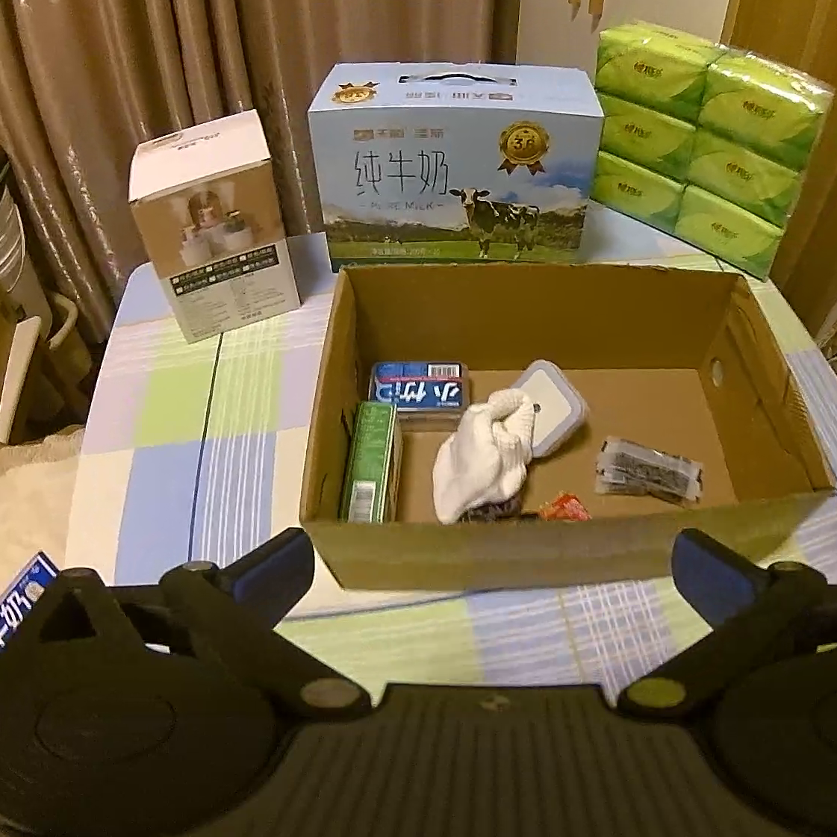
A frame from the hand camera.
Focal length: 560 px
The actual length of the blue packet is close to 8.1 cm.
A grasp on the dark sachet requires a jaw opening of about 3.8 cm.
From the camera's viewpoint, the closer of the green carton and the blue packet is the green carton.
Given the checked worktop and the open brown cardboard box, the farther one from the lens is the checked worktop.
